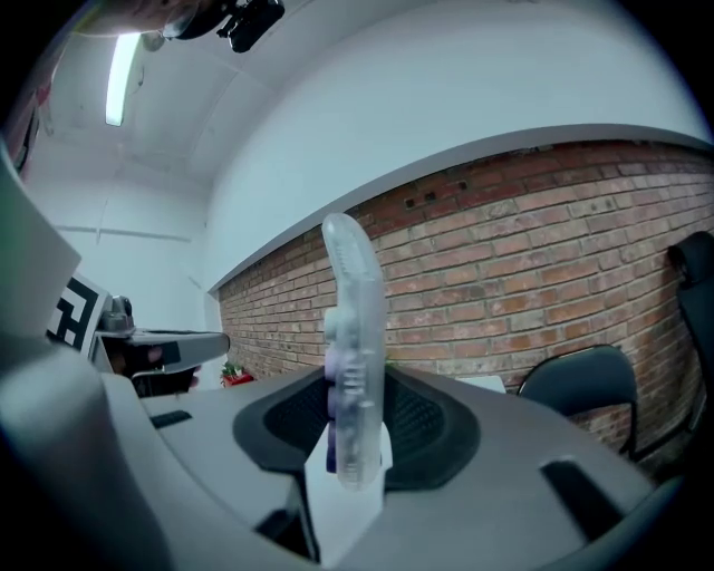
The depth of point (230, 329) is 150.8 cm.
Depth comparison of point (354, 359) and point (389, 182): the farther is point (389, 182).
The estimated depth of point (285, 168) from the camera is 74.0 cm.
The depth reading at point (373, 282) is 9.4 cm.
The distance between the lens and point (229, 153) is 148.6 cm.
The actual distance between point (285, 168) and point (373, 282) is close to 95.6 cm.
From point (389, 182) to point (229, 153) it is 234.7 cm.
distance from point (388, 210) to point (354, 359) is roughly 61.7 cm
